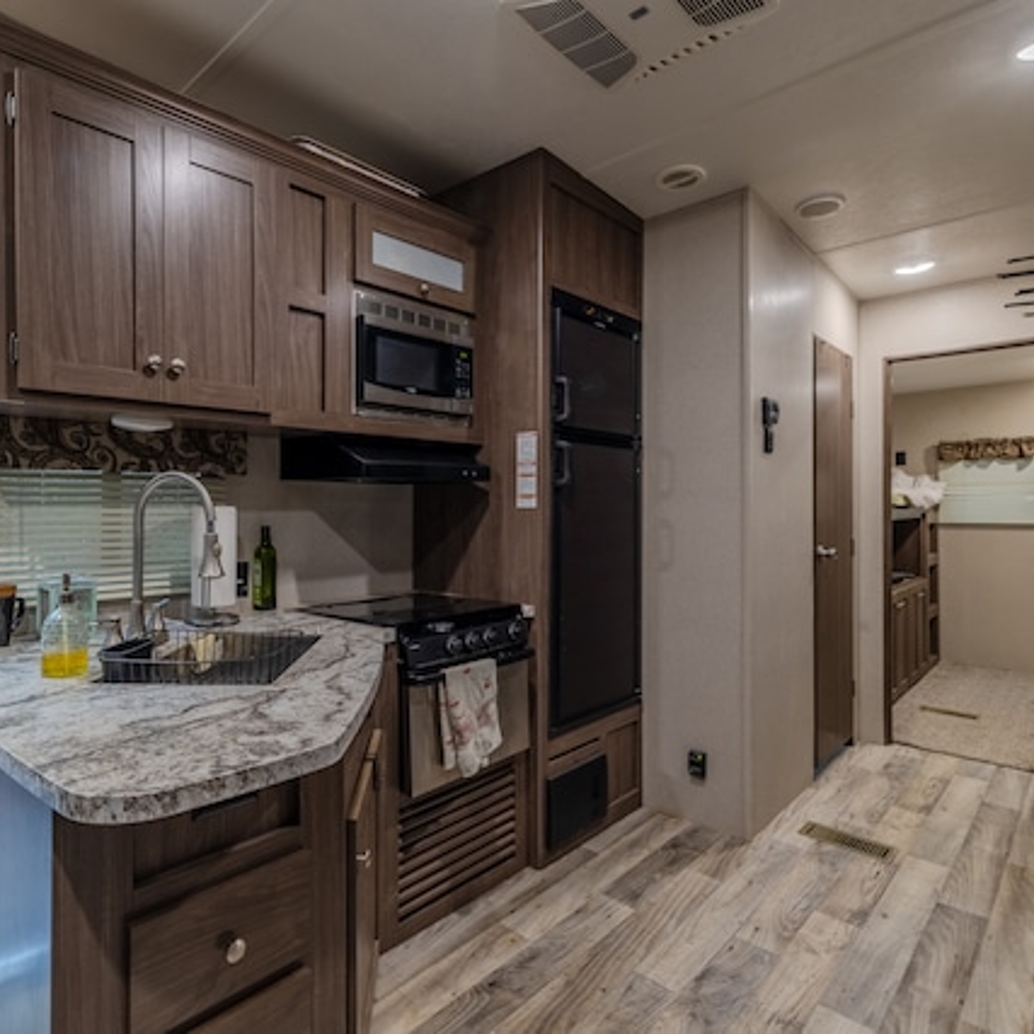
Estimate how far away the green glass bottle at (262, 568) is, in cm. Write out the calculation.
Endpoints: (264, 524), (263, 611)
Physical size ≈ 30.4 cm
Apparent size = √((264 - 263)² + (611 - 524)²) = 87 px
Focal length ≈ 680 px
Depth = focal length × physical size / apparent size = 680 × 30.4 / 87 = 237.6 cm
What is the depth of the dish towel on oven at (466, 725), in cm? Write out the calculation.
Endpoints: (465, 663), (473, 775)
Physical size ≈ 35.3 cm
Apparent size = √((473 - 465)² + (775 - 663)²) = 112 px
Depth = focal length × physical size / apparent size = 680 × 35.3 / 112 = 214.3 cm
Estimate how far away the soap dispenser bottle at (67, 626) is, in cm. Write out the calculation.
Endpoints: (64, 573), (64, 679)
Physical size ≈ 22.9 cm
Apparent size = 679 - 573 = 106 px
Depth = focal length × physical size / apparent size = 680 × 22.9 / 106 = 146.9 cm
